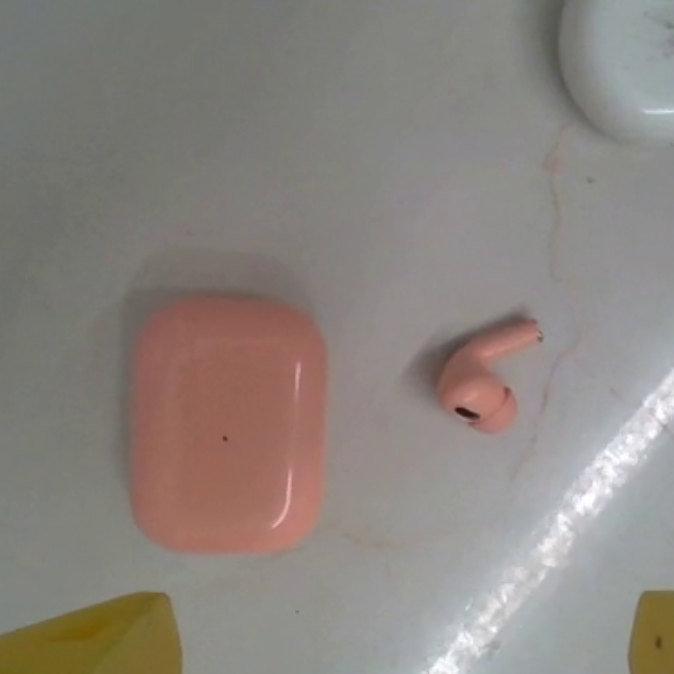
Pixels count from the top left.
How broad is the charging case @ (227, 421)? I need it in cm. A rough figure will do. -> Approx. 4 centimeters.
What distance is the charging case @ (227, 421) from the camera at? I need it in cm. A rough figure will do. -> Approx. 16 centimeters.
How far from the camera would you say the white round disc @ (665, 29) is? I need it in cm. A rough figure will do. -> Approx. 16 centimeters.
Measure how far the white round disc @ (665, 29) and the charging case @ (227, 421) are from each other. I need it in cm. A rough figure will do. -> Approx. 13 centimeters.
